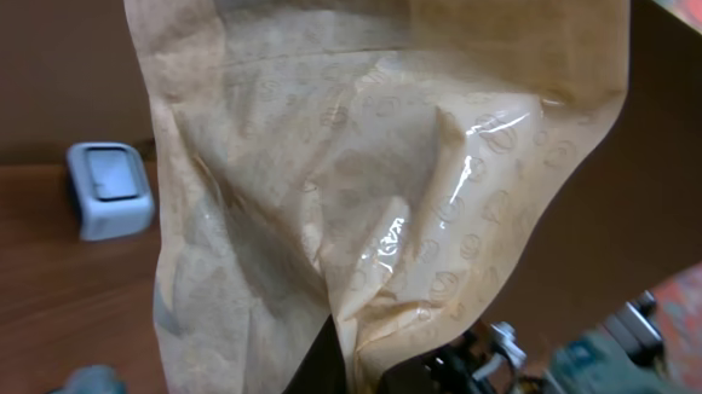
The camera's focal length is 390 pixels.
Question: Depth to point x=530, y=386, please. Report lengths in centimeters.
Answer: 52.2 cm

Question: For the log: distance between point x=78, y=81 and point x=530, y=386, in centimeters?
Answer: 74.6 cm

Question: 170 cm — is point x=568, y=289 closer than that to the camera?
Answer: Yes

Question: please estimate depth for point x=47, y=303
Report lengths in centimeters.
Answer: 48.1 cm

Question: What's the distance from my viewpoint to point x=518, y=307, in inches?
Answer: 39.1 in

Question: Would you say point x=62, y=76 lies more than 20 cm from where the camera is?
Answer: Yes

